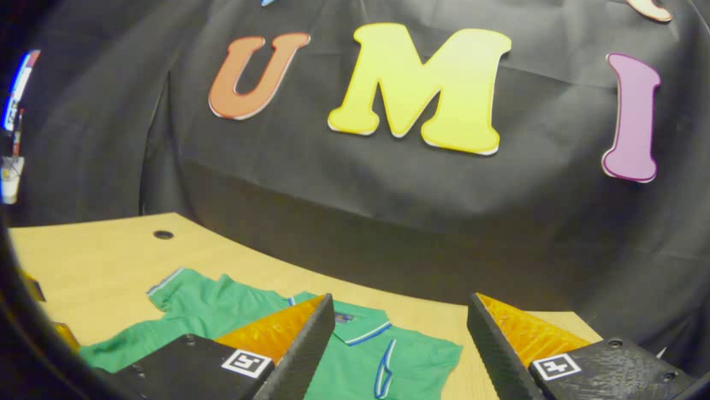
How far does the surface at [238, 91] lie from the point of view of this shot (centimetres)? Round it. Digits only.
65
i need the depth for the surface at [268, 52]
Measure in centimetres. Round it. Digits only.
63
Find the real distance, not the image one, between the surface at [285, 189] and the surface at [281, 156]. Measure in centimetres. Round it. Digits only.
8
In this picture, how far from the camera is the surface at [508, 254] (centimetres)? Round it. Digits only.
45
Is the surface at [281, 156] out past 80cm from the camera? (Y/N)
N
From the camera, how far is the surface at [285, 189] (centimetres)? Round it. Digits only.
57
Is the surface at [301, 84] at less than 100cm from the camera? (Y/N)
Y
